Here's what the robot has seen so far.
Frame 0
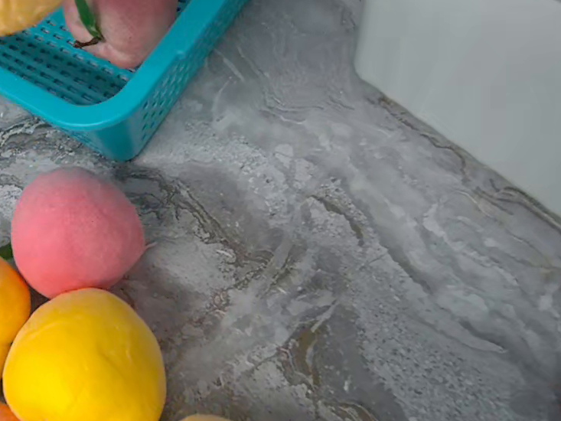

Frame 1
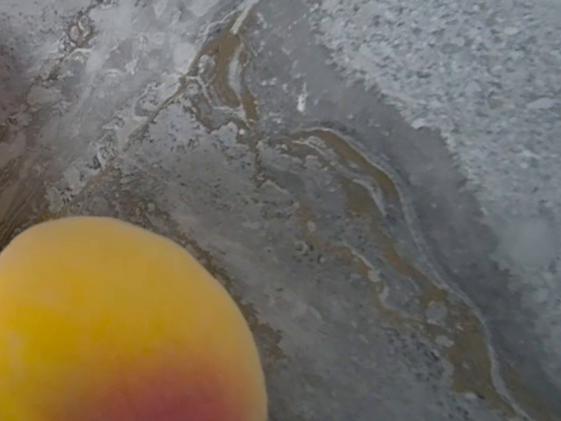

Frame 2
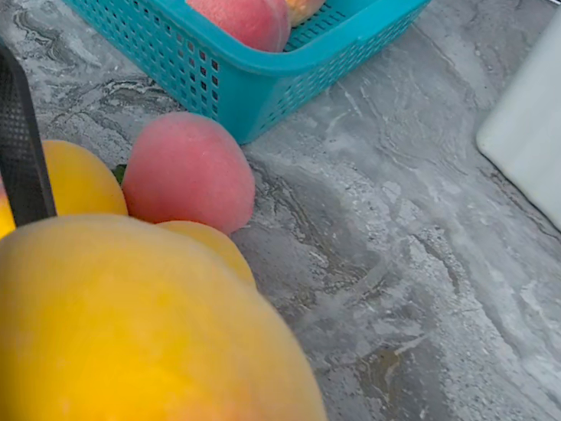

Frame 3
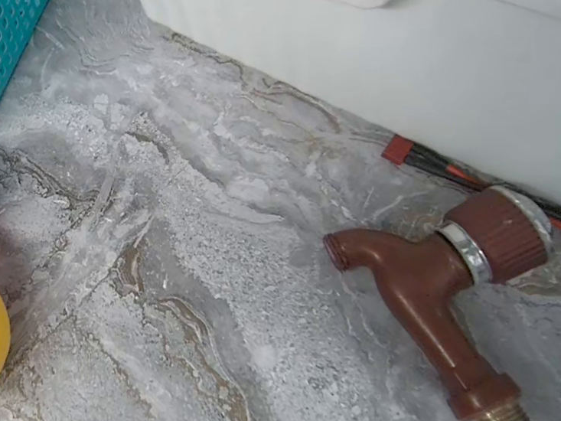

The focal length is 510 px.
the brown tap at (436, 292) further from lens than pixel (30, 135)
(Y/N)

N

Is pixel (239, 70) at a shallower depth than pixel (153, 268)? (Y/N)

N

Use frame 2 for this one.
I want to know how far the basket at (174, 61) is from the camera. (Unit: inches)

13.7

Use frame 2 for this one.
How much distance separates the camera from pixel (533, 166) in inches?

15.3

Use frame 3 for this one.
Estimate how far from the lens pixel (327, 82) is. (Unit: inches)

12.4

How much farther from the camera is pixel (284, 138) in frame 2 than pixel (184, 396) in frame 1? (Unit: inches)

12.0

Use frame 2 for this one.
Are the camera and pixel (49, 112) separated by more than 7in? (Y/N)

Y

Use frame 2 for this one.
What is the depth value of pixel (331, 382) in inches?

12.0

